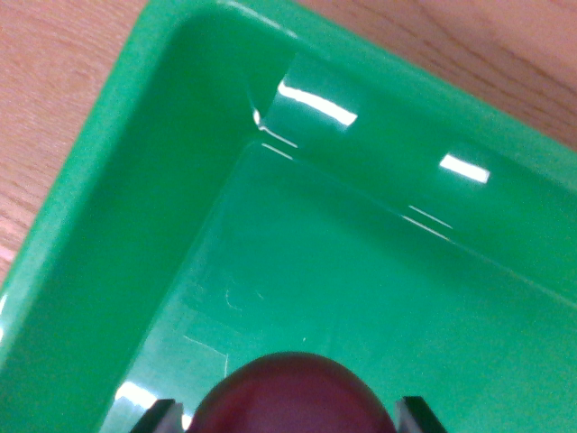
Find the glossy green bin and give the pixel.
column 117, row 207

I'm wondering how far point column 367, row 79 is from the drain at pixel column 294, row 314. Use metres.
I'd need a view that shows the drain, and this one doesn't.

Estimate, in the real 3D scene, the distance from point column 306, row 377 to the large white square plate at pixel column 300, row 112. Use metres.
I can't answer that: there isn't a large white square plate in the photo.

